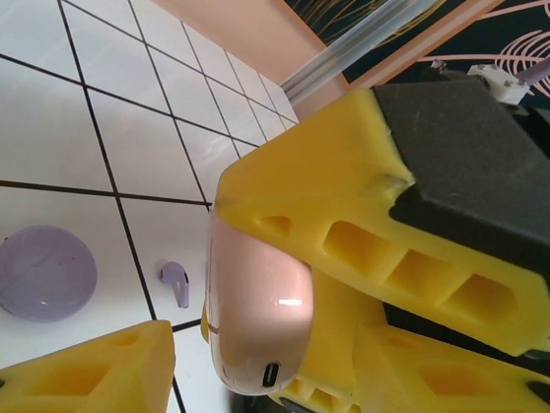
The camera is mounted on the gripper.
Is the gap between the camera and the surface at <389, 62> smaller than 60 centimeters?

No.

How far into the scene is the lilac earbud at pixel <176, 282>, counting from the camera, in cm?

27.4 centimeters.

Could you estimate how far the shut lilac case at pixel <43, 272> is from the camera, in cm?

18.0 centimeters.

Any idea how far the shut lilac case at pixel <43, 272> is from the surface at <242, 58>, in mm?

574 millimeters.

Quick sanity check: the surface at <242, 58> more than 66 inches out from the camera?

No.

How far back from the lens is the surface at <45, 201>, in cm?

22.1 centimeters.

